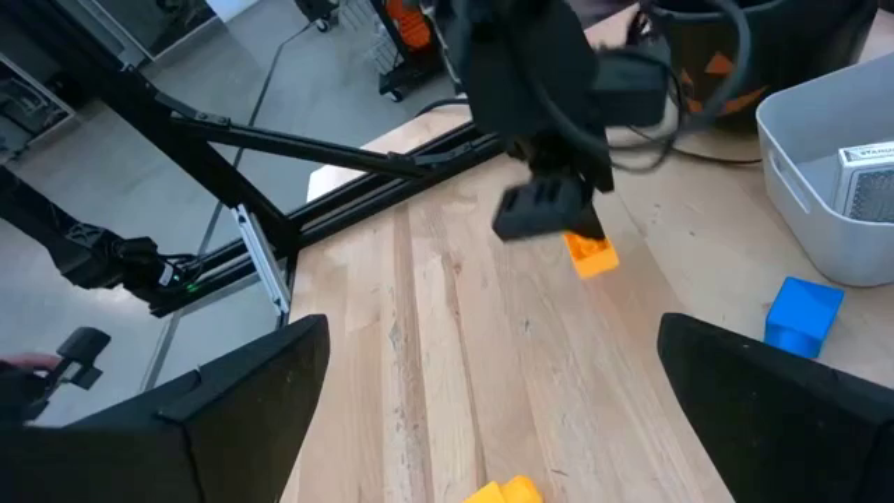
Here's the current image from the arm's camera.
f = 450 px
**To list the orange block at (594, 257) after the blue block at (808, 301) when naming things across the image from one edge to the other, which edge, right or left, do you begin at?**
right

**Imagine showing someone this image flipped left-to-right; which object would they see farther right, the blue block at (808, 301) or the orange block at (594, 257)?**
the orange block

